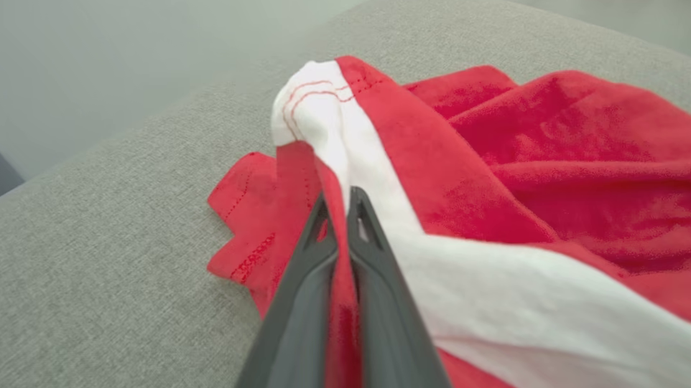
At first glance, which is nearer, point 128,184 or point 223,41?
point 128,184

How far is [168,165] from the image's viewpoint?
0.212 meters

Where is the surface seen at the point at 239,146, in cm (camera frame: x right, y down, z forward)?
(-6.8, -3.1, 22.1)

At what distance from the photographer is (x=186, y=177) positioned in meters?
0.204

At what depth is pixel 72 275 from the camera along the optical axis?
15.8 centimetres

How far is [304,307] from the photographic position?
2.55 inches

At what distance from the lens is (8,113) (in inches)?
16.26

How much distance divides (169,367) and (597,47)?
1.423 feet

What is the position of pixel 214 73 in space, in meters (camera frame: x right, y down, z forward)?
(-0.244, -0.226, 0.635)

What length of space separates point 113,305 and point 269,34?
2.198ft

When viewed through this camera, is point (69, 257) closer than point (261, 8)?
Yes

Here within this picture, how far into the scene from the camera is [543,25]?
373 millimetres

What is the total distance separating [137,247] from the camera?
169 mm

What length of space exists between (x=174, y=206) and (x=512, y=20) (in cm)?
38.5

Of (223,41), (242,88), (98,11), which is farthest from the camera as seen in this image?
(223,41)

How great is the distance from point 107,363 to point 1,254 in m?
0.097

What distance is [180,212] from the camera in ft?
0.605
